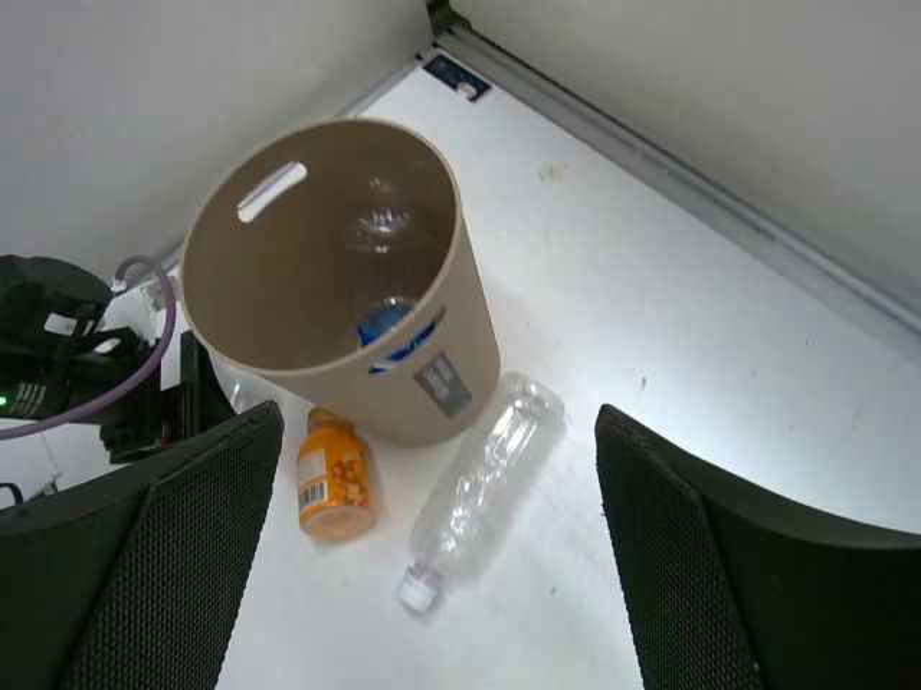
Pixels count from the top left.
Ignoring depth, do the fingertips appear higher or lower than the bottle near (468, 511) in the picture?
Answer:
In the picture, the fingertips appear higher than the bottle near (468, 511).
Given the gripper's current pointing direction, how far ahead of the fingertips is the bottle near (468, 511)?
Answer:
About 13.0cm along the axis.
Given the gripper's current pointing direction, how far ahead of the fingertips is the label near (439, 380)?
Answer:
About 16.2cm along the axis.
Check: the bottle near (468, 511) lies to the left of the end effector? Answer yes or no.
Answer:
No
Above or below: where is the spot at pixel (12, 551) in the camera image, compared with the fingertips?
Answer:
The spot at pixel (12, 551) appears below the fingertips in the camera image.
